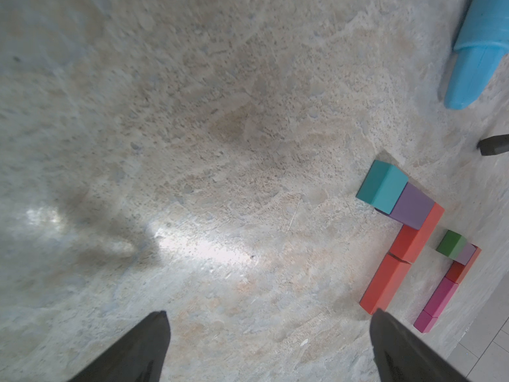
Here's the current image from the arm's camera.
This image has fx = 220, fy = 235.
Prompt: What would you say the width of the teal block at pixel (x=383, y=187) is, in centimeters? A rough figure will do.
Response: 3

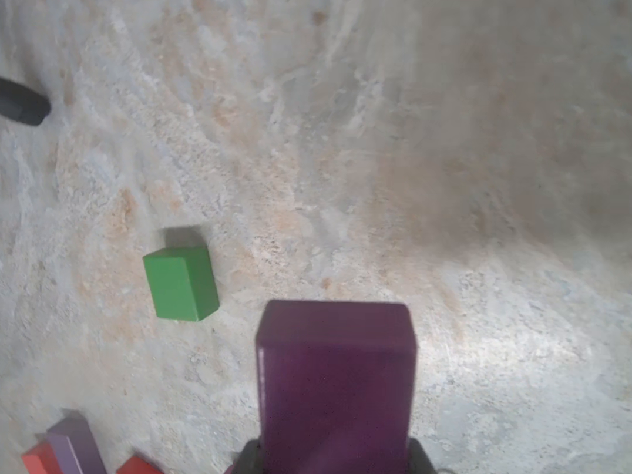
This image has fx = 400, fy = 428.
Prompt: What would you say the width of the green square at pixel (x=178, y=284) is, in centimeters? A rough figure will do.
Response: 3

